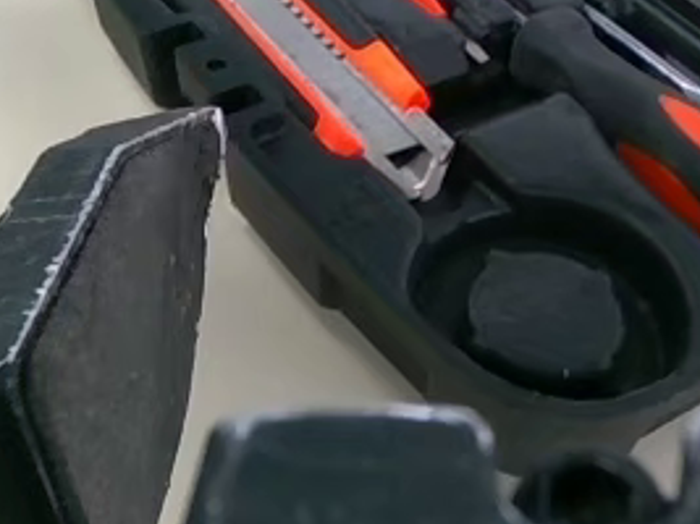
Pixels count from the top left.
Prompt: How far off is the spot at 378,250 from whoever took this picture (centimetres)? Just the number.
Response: 22.0

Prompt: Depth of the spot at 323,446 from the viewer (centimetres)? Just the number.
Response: 5.3

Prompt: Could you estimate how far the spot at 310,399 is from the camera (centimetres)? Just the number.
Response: 22.1

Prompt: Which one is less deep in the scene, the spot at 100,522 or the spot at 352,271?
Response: spot at 100,522

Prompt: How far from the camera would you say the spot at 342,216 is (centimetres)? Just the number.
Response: 22.5

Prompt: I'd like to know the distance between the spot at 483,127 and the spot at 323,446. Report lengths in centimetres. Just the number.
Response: 20.3

